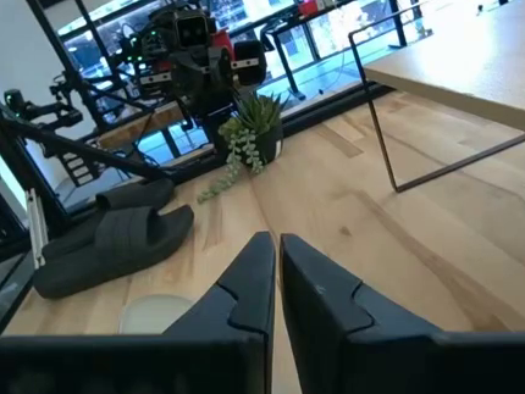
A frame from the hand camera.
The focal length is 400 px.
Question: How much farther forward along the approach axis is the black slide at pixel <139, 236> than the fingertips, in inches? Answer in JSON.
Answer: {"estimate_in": 14.2}

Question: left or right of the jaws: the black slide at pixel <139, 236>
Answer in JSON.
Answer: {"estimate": "left"}

